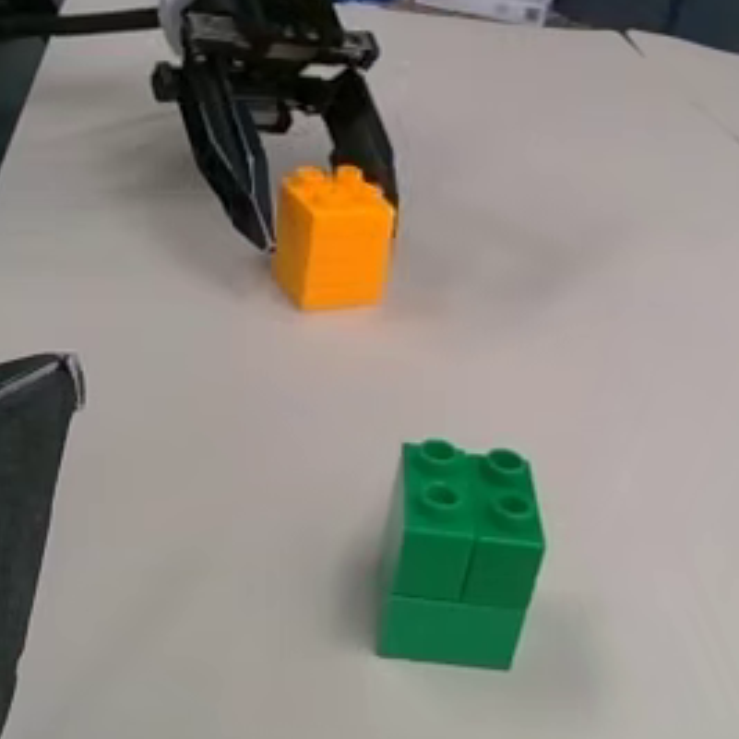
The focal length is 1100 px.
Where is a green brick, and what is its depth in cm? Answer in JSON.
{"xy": [419, 629], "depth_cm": 23.0}
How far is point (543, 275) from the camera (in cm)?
41.2
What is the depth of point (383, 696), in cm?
22.5
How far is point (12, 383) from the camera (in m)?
0.09
